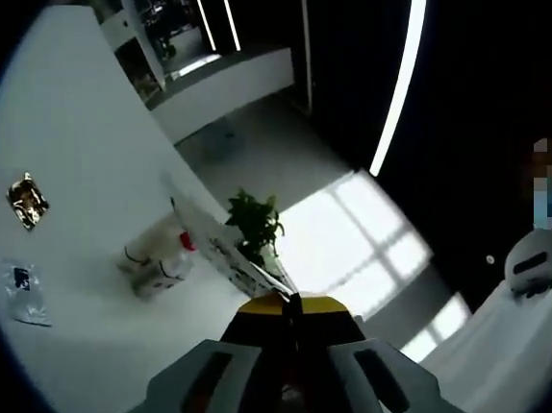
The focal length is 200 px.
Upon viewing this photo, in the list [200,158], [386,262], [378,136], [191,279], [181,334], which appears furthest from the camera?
[200,158]

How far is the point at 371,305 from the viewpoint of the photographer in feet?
6.668

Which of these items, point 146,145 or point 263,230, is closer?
point 146,145

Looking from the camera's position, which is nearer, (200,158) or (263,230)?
(263,230)

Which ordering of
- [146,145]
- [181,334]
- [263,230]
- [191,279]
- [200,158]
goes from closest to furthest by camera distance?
[181,334], [191,279], [146,145], [263,230], [200,158]

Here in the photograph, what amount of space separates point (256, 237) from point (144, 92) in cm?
291.8

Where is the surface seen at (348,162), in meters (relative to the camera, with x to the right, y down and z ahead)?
(1.086, -0.659, 2.875)

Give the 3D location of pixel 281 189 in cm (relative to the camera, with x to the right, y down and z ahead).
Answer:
(7.3, -22.9, 278.0)

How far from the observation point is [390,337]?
180.6 centimetres

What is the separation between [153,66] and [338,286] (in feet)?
11.206

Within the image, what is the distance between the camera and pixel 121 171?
39.4 cm

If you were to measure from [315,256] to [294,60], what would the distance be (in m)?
3.020

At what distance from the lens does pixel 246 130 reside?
323.3 cm

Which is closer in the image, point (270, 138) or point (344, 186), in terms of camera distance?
point (344, 186)

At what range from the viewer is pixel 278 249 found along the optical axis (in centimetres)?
247.6

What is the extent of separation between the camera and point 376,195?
2.630 metres

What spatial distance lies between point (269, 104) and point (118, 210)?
12.177 ft

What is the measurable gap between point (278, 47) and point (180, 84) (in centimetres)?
146.5

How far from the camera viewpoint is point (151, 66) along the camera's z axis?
4.931 ft

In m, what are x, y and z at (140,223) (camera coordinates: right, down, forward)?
(-0.311, 0.038, 0.392)

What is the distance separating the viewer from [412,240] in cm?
229.7

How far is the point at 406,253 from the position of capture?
224.1 centimetres

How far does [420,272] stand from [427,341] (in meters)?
1.016
